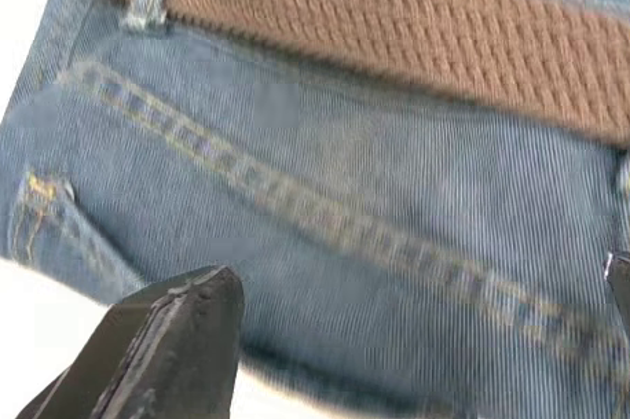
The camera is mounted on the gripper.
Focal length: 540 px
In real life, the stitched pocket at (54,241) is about 35 millimetres long.
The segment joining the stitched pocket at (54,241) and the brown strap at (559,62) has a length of 126 millimetres.
